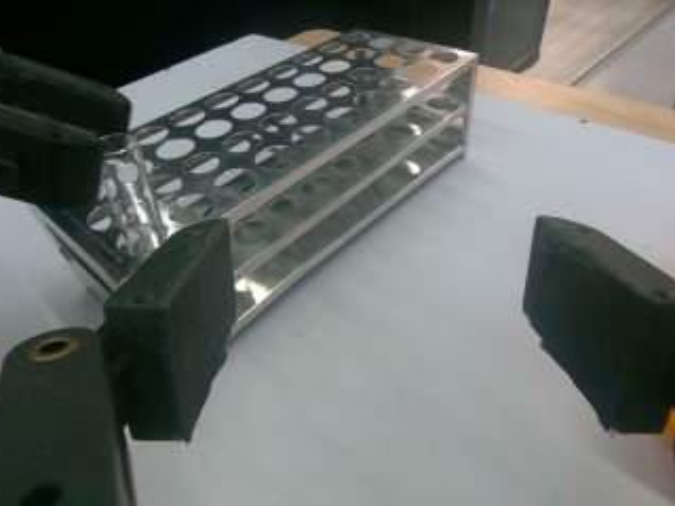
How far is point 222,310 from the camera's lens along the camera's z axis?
91 millimetres

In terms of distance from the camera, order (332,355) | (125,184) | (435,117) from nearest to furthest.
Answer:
(125,184), (332,355), (435,117)

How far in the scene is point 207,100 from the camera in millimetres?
262

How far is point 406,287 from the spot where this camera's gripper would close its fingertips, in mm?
136

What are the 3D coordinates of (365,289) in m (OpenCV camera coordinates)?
(0.015, 0.020, 0.246)

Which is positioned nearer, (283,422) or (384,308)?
(283,422)

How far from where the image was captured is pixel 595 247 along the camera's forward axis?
0.084 meters

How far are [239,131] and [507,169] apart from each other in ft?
0.610

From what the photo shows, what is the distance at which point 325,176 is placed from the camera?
0.246m

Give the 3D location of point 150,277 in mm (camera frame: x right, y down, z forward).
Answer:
(-30, 4, 75)

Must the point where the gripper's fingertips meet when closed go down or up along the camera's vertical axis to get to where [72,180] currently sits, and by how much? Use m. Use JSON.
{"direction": "up", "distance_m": 0.027}

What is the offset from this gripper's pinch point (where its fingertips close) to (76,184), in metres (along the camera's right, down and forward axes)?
(-0.086, -0.026, 0.021)

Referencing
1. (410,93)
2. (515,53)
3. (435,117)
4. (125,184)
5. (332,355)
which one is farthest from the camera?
(515,53)

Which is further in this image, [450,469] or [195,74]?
[195,74]

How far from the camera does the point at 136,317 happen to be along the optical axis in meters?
0.068

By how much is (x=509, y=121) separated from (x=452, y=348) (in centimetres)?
22.6

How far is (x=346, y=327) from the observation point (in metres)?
0.230

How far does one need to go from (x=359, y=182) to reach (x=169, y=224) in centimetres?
10.5

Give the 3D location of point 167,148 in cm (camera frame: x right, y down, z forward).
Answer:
(-8.3, -5.1, 22.5)

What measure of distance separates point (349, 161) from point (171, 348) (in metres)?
0.200

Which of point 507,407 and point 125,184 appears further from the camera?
point 507,407

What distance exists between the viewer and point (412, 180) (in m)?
0.291

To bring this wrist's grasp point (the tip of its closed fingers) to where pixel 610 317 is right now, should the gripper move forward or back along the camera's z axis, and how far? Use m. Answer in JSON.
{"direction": "back", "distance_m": 0.036}

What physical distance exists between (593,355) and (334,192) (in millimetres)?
173

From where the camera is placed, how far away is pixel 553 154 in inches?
12.73

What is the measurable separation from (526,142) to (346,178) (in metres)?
0.167

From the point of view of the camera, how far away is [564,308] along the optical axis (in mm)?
89
